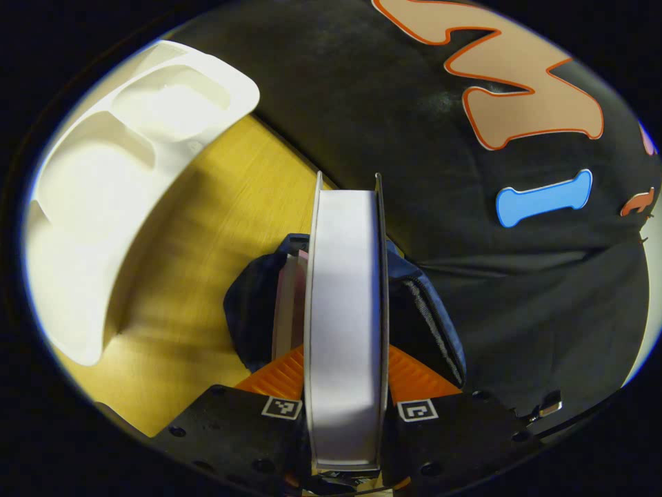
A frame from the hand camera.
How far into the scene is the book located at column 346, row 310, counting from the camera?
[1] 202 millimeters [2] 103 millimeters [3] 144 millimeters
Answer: 2
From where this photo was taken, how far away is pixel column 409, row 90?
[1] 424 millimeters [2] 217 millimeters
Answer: 2
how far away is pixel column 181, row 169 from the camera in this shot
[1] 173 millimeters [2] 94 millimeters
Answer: 2
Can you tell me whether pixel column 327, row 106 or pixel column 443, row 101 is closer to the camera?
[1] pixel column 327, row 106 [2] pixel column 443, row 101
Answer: 2
